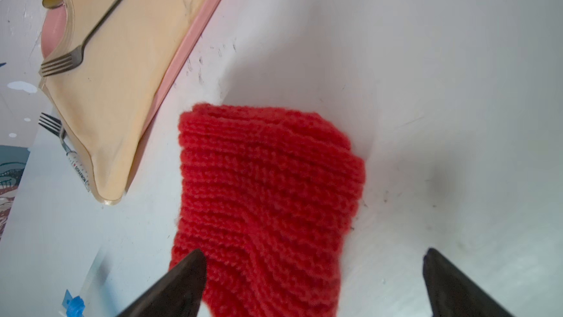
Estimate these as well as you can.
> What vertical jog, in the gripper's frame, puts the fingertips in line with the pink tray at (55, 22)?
85 mm up
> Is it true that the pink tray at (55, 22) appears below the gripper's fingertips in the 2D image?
No
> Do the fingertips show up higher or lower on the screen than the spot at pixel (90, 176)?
Lower
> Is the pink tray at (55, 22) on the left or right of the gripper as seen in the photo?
Left
